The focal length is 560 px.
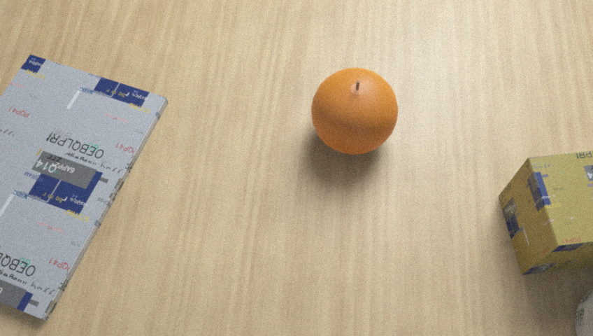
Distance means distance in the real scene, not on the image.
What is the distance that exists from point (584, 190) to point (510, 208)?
0.06m

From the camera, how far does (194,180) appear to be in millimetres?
479

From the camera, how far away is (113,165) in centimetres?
47.6

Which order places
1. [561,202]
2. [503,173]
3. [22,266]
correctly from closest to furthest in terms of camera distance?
[561,202], [22,266], [503,173]

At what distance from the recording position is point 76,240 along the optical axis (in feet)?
1.47

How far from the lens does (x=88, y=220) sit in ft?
1.49

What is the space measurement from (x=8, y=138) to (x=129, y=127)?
10.6 cm

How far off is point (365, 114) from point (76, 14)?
0.32 meters

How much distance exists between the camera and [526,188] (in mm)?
409

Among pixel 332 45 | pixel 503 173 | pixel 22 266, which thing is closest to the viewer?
pixel 22 266

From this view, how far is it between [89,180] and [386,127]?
0.25 meters

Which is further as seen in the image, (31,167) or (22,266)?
(31,167)

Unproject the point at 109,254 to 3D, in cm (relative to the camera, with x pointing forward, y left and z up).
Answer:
(45.2, 15.1, -7.0)

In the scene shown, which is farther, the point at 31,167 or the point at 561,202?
the point at 31,167

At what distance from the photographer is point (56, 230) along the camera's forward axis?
0.45 meters

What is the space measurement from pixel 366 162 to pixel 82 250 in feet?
0.80

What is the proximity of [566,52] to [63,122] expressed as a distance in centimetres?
46.7

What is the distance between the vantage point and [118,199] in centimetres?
47.3

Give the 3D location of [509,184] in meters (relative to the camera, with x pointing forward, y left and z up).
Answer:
(0.439, -0.167, -0.013)

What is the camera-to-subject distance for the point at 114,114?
0.50 meters

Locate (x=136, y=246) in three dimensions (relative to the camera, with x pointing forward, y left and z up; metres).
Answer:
(0.454, 0.130, -0.064)

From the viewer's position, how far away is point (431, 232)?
0.45m
